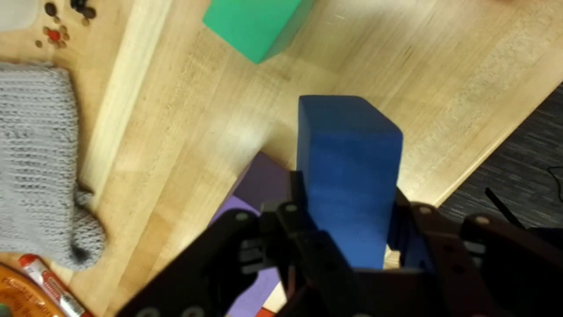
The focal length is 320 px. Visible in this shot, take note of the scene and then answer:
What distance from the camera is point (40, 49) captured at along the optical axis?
0.28 metres

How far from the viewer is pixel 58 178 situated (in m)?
0.28

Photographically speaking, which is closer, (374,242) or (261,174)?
(374,242)

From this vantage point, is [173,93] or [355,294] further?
[173,93]

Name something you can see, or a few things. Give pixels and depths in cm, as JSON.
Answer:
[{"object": "blue block", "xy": [352, 172], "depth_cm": 12.9}]

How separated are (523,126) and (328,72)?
4.176 feet

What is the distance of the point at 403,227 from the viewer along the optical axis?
0.13m

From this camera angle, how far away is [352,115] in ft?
0.49

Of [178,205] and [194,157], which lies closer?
[194,157]

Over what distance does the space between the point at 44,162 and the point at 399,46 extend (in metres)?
0.31

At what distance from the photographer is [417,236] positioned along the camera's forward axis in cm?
11.1

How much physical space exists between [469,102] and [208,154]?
0.21 meters

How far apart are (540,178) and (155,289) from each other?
1554 mm

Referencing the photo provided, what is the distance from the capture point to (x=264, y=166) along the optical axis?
0.841 feet

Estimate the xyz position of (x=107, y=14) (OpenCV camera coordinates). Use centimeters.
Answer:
(-13.7, -11.3, 25.3)

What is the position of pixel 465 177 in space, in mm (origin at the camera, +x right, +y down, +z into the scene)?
(144, 15, 253)

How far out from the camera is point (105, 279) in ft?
1.22

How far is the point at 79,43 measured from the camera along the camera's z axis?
267 mm
